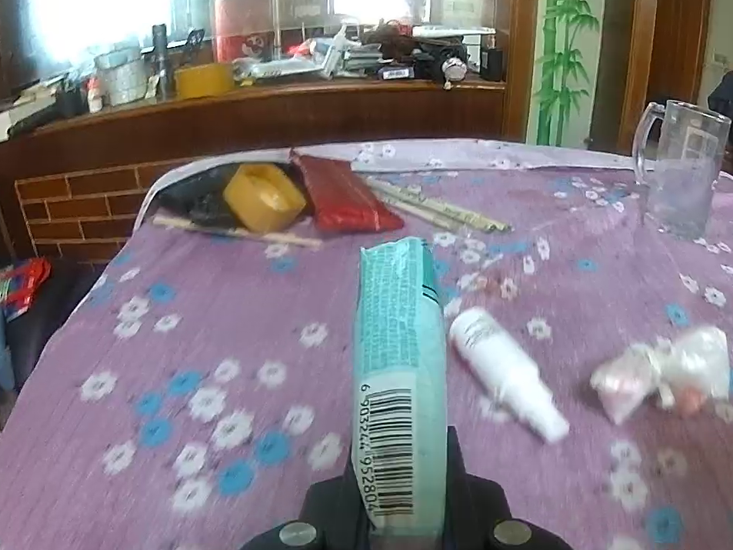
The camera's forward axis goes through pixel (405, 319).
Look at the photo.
Camera-frame coordinates of the crumpled plastic wrapper (x forward, y left, z up), in cm? -> (25.6, -15.7, -3.4)
In cm, what is the displacement from the camera's optical center to the white spray bottle? Use the axes x forward, y left, z up. -> (25.8, -5.6, -2.9)
Identify the tape roll and give its position relative to the camera as x, y, z in cm, using the axes x forward, y left, z up. -> (41.2, 13.0, 11.1)
camera frame is x forward, y left, z up. where is the red pouch, in cm? -> (45.2, 6.0, 11.8)
